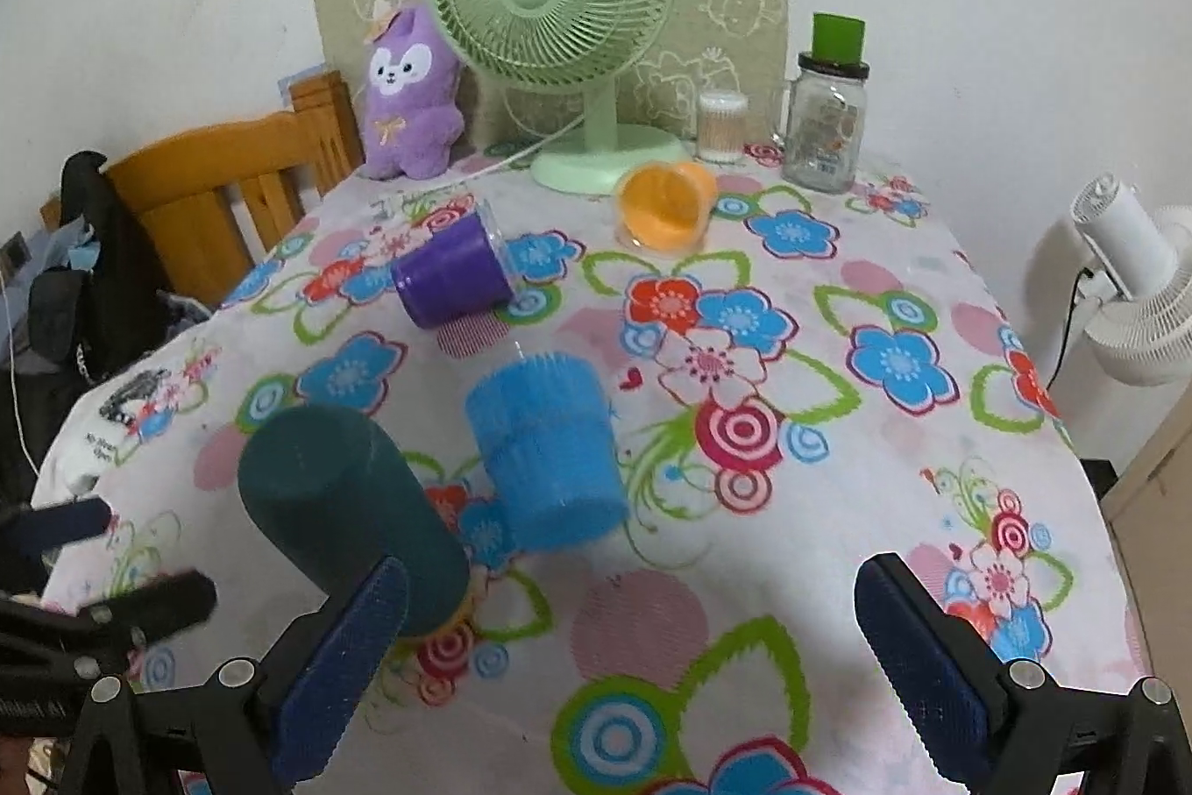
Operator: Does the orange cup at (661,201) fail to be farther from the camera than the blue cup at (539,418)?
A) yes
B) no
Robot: B
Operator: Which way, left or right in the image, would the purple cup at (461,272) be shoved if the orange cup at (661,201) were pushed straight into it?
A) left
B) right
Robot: A
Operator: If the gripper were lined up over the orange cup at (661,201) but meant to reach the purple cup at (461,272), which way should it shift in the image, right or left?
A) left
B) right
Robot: A
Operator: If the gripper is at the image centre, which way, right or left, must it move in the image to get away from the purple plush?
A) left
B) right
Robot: B
